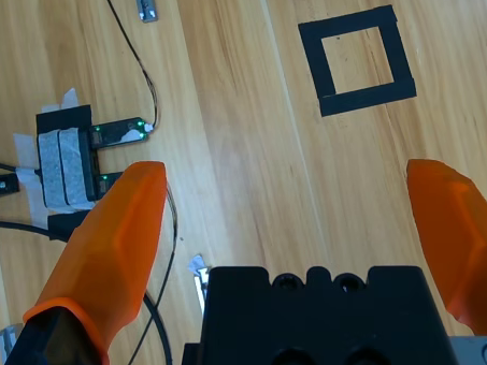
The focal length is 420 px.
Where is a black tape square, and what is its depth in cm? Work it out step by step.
Pixel: (380, 18)
Endpoints: (311, 71), (403, 49)
Size in the image = sqrt((403 - 311)^2 + (71 - 49)^2) = 95 px
Physical size: about 10.0 cm
Distance from the camera = focal length * physical size / size in the image = 420 * 10.0 / 95 = 44.2 cm
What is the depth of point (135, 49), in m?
0.436
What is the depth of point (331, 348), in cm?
6.8
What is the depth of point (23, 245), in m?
0.412
